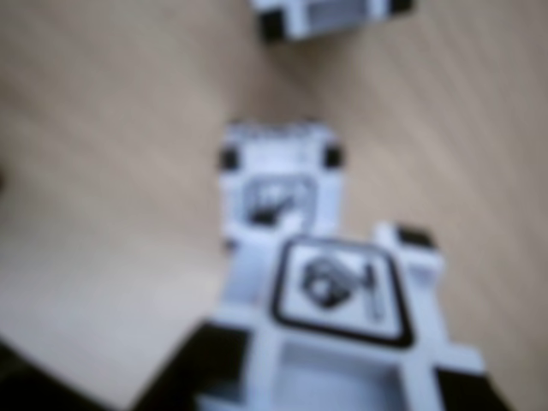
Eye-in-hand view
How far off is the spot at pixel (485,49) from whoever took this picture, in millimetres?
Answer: ~125 millimetres
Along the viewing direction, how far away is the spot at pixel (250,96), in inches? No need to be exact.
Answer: ~5 inches
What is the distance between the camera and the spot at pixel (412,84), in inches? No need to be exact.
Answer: ~5 inches
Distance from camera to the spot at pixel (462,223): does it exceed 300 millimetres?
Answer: no
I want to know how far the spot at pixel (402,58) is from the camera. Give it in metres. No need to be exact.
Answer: ~0.13 metres
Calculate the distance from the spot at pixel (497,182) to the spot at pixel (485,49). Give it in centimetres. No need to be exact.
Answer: ~10 centimetres
